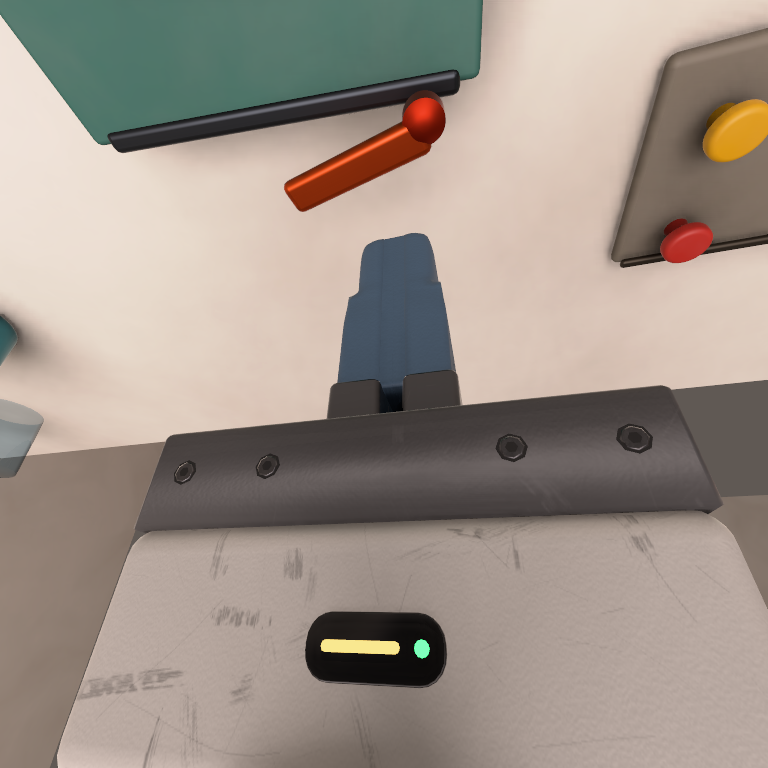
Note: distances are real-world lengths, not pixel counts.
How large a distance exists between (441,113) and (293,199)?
0.281ft

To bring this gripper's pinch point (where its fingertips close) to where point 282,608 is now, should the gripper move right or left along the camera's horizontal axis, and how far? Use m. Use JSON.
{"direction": "left", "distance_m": 0.022}

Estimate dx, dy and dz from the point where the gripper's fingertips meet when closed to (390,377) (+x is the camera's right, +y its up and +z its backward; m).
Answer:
(-0.006, -0.031, 0.043)

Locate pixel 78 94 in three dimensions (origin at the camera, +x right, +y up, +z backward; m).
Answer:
(-0.161, 0.152, -0.203)

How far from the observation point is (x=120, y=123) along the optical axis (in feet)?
0.703

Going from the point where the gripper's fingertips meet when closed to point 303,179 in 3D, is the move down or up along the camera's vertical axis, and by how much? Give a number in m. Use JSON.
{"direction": "up", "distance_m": 0.074}

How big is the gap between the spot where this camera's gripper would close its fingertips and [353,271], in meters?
0.252

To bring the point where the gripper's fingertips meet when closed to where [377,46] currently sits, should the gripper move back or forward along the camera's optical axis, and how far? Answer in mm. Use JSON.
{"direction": "forward", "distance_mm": 57}

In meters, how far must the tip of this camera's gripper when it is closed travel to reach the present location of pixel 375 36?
0.141

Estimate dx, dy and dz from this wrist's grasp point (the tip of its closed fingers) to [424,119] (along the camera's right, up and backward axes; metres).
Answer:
(0.011, 0.087, -0.047)

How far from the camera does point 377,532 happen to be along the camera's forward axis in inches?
2.34

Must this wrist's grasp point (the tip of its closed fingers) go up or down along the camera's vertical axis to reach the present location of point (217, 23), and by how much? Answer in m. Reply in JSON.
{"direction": "up", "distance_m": 0.133}

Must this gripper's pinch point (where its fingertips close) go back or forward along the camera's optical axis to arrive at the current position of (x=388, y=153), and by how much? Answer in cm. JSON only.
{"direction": "forward", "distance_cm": 6.1}

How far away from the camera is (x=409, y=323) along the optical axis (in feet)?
0.296

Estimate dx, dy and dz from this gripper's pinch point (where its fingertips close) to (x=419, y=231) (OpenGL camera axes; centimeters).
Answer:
(2.3, 9.7, -20.1)

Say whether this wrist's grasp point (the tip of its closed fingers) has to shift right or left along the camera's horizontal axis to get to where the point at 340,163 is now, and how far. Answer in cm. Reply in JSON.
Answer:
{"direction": "left", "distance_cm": 2.9}

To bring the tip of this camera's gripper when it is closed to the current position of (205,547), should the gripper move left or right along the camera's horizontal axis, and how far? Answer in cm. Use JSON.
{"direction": "left", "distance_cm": 3.7}

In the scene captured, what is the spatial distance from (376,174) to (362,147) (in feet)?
0.046

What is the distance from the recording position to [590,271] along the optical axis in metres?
0.360

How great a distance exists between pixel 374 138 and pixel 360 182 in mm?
22
